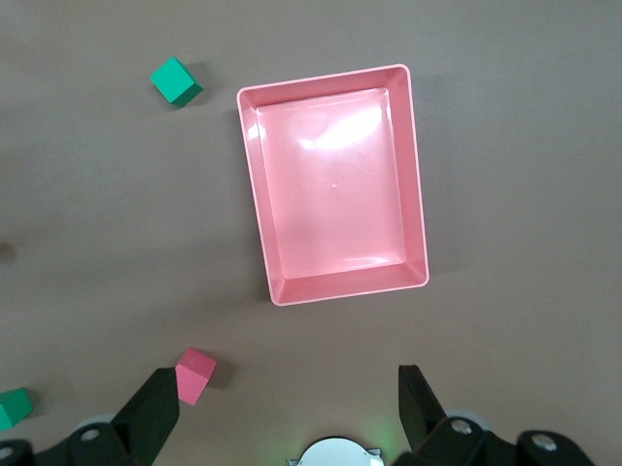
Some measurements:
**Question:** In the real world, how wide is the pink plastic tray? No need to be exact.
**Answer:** 0.25m

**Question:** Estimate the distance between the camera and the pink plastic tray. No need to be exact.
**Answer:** 0.62m

